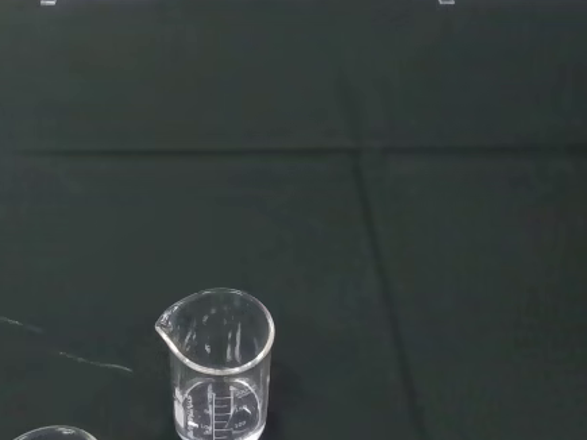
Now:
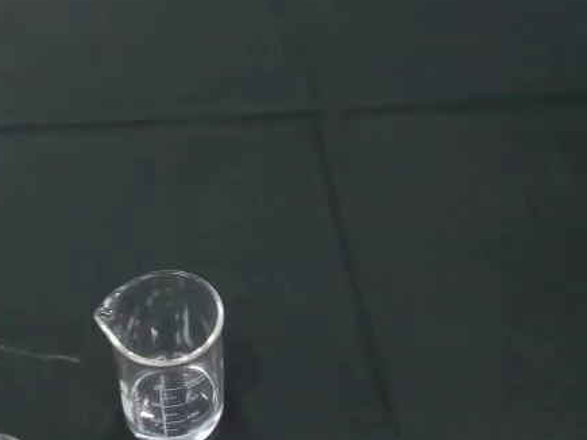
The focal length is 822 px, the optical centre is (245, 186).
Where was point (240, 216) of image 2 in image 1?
[284, 244]
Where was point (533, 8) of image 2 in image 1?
[566, 60]
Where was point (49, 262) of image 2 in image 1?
[105, 278]
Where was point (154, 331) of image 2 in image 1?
[207, 346]
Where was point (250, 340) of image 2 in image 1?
[292, 360]
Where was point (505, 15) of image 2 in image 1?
[538, 66]
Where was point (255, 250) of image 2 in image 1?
[298, 276]
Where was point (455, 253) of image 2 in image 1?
[487, 287]
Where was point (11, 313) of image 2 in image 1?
[70, 324]
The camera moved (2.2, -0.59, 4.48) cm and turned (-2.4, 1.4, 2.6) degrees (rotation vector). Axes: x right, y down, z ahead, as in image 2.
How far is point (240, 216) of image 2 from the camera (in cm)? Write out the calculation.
Match in image 1: (284, 244)
Lens distortion: small
Without the rotation = (284, 244) rotated by (2.4, -1.4, -2.6) degrees = (266, 208)
Shift in x = 266 - 240 = 26 px
Pixels from centre = 266 - 245 = 21 px
Depth = (focal length × move right - pixels from centre × move ahead) / shift = (822 × 2.2 - 21 × 4.48) / 26 = (1808.4 - 94.08) / 26 = 1714.32 / 26 = 65.9 cm
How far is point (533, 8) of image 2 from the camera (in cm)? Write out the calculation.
Match in image 1: (566, 60)
Lens distortion: small
Without the rotation = (566, 60) rotated by (2.4, -1.4, -2.6) degrees = (539, 12)
Shift in x = 539 - 533 = 6 px, too small to triangulate
Depth ≈ 89.7 cm
